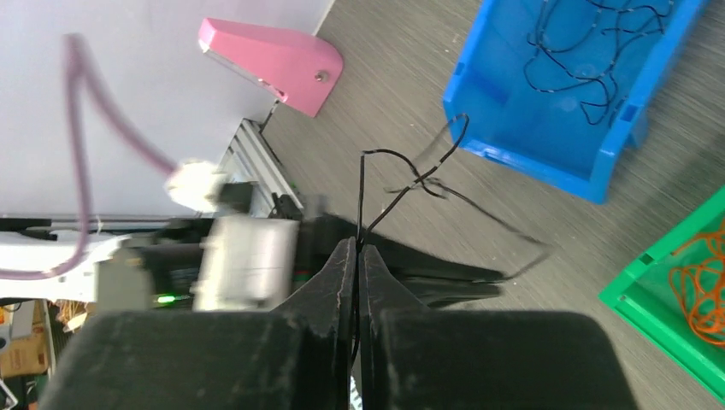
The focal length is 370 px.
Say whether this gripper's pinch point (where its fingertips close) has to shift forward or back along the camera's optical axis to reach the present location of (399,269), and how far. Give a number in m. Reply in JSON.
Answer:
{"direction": "forward", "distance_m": 0.069}

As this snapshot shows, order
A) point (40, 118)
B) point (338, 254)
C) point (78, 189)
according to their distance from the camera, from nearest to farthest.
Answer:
point (338, 254), point (40, 118), point (78, 189)

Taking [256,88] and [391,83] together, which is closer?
[391,83]

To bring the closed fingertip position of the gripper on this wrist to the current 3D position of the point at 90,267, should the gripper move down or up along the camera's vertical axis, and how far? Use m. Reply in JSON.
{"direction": "down", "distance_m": 0.034}

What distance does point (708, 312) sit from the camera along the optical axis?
0.30 m

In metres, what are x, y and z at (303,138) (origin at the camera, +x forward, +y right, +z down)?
(0.640, -0.105, -0.117)

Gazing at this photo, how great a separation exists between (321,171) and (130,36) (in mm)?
346

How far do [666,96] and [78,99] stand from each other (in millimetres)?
755

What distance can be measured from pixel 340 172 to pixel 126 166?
42.7 centimetres

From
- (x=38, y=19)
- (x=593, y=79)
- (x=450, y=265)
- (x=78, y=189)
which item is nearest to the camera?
(x=450, y=265)

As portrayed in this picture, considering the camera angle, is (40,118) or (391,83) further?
(40,118)

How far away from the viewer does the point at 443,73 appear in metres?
0.47

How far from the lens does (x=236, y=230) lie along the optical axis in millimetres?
151

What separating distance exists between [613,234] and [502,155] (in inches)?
5.06

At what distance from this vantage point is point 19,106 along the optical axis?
0.53 meters

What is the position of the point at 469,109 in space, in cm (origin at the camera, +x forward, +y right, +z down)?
(36.9, 10.5, -9.7)

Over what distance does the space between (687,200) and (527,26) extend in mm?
221

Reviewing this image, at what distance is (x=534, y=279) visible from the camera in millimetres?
393

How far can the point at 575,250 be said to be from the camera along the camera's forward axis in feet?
1.21

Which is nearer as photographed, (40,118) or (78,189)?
(40,118)

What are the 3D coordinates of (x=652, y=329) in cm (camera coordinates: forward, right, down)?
(29.8, 23.5, 10.0)

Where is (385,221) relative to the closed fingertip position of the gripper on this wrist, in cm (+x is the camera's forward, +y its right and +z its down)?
(37.3, 3.2, 0.5)

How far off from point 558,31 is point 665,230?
8.69 inches

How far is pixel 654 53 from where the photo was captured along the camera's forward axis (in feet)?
0.80

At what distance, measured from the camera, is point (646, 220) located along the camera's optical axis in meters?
0.33

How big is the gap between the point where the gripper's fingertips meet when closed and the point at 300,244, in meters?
0.06

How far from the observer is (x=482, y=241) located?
1.417 ft
